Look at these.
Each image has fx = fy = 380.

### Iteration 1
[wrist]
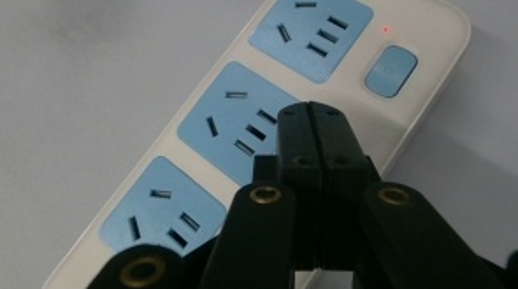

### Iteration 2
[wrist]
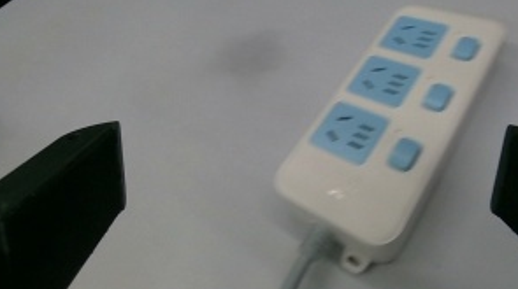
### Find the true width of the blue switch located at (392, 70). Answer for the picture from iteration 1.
Approx. 1.1 cm

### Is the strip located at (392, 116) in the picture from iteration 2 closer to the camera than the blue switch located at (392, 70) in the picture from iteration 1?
No

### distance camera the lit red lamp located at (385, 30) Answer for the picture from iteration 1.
Approx. 13.0 cm

